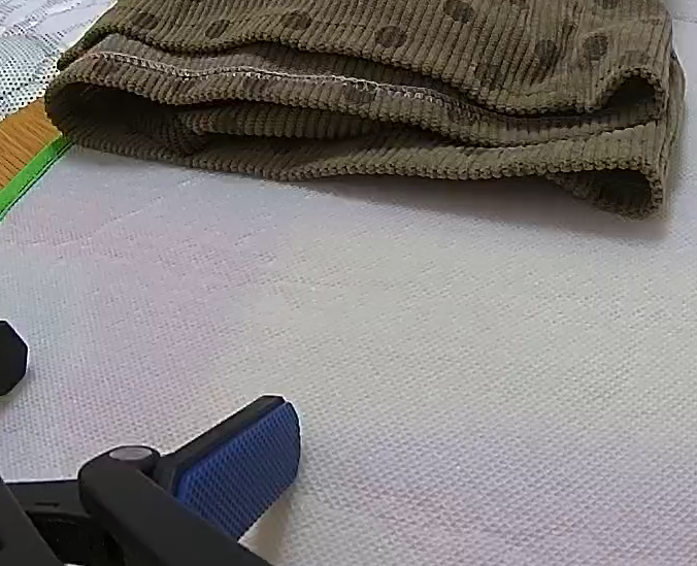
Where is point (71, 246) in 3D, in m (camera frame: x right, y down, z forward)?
(-0.087, -0.010, 0.228)

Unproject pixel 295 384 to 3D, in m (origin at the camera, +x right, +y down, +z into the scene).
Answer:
(-0.013, 0.023, 0.175)

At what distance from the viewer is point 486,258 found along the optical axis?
0.640 ft

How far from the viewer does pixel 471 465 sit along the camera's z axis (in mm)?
151

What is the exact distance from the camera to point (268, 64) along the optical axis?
233mm

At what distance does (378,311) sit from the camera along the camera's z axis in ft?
0.616

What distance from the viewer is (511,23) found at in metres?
0.226

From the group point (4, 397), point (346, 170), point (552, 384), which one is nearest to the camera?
point (552, 384)

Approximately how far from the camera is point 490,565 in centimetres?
13.2

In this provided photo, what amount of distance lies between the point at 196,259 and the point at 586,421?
0.116 meters

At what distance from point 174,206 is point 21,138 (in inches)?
4.40

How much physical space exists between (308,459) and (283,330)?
40mm

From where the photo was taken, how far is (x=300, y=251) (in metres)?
0.209

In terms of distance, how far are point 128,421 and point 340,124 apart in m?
0.108

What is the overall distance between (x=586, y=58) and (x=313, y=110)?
0.084 meters

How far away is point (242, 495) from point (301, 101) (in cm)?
13.5

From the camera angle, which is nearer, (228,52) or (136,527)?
(136,527)

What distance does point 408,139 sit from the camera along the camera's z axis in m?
0.222

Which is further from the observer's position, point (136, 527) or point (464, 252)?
point (464, 252)

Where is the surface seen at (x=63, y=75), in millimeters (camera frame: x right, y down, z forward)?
(-105, -70, 254)

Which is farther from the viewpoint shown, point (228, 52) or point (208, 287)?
point (228, 52)

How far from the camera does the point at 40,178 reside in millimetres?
261

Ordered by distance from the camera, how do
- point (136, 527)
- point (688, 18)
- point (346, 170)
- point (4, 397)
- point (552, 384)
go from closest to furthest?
point (136, 527)
point (552, 384)
point (4, 397)
point (346, 170)
point (688, 18)
